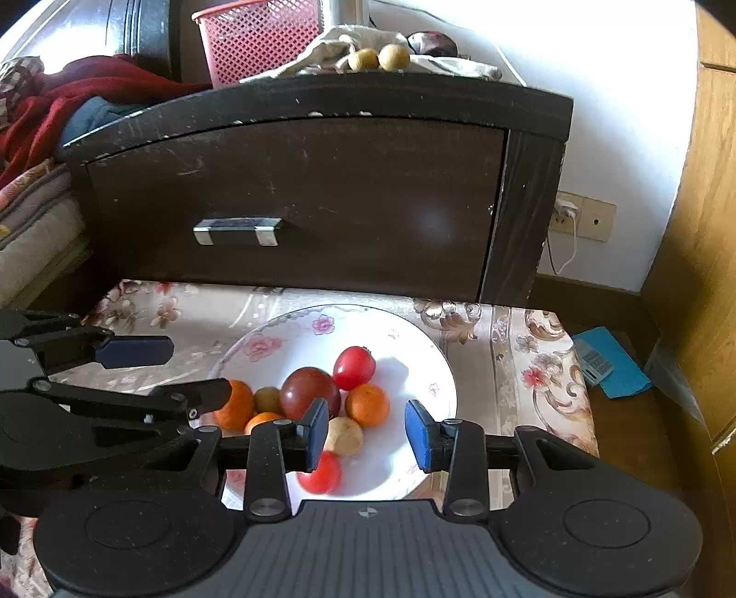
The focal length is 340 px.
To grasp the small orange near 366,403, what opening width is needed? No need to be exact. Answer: 3 centimeters.
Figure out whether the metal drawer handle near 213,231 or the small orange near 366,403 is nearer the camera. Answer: The small orange.
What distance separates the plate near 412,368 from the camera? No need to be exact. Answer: 26 centimeters.
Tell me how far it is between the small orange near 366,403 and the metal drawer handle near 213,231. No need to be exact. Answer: 22 centimeters.
